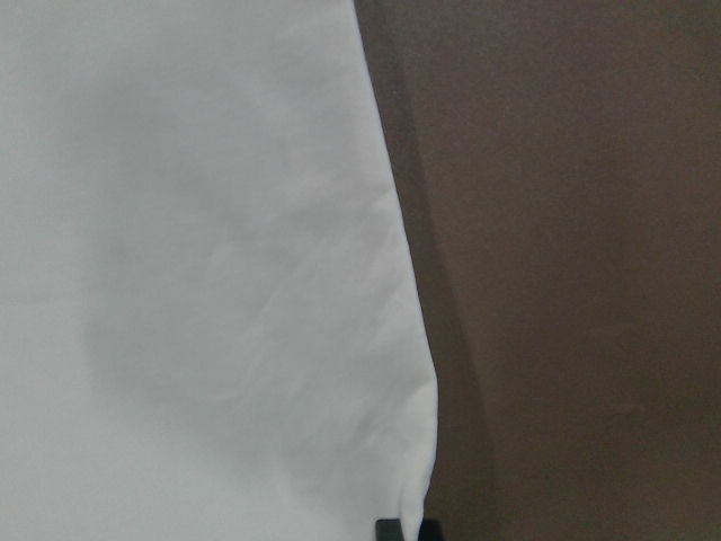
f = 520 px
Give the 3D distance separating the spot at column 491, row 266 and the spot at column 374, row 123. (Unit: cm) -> 5.5 centimetres
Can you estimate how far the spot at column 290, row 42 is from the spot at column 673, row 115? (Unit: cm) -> 11.4 centimetres
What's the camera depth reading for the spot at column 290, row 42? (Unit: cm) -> 15.7 centimetres
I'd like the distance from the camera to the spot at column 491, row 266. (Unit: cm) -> 15.3 centimetres
